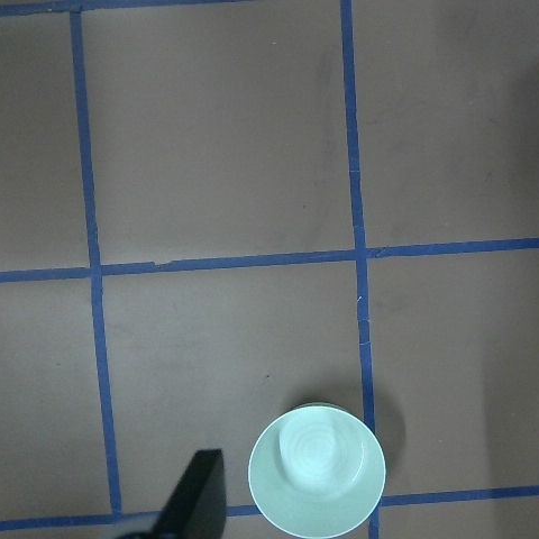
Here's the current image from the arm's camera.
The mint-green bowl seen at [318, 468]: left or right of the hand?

Left.

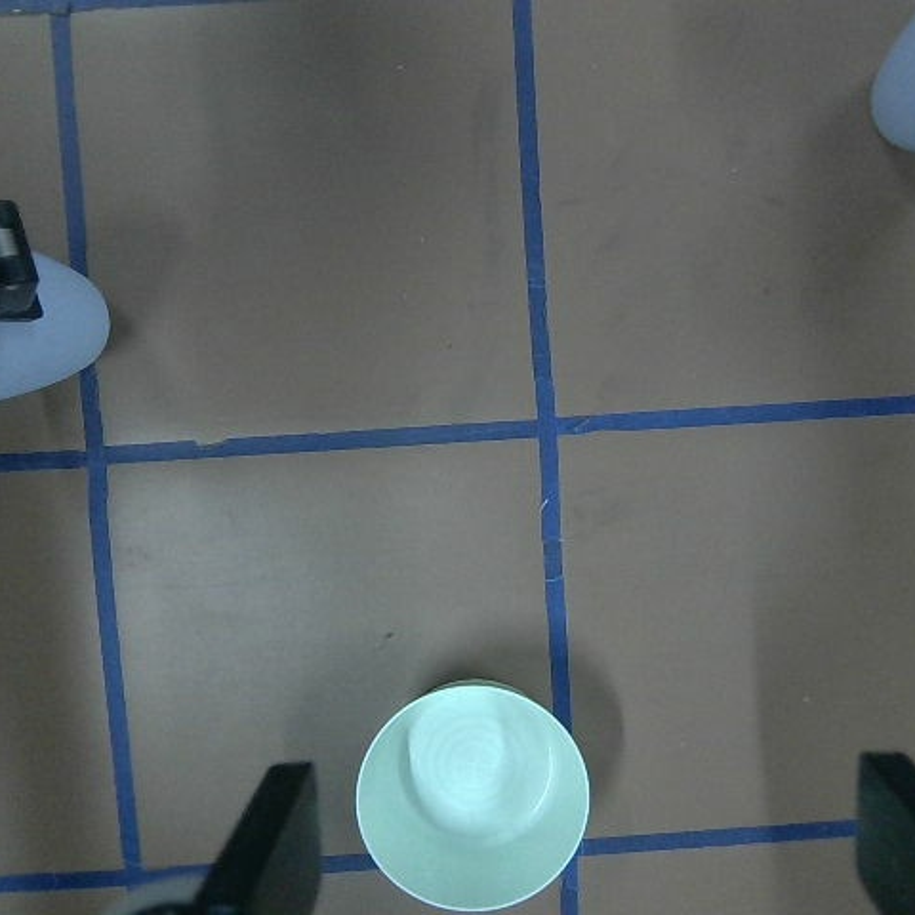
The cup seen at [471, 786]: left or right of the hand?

Left.

